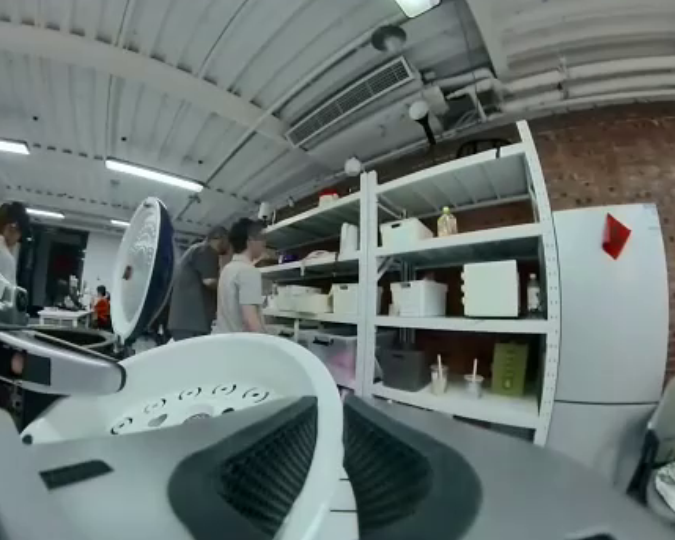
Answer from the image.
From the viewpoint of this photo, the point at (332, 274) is 243cm away.
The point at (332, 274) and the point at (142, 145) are 277cm apart.
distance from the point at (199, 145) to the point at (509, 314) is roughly 324cm
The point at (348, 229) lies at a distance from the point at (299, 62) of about 136cm.
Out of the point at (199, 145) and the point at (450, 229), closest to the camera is the point at (450, 229).
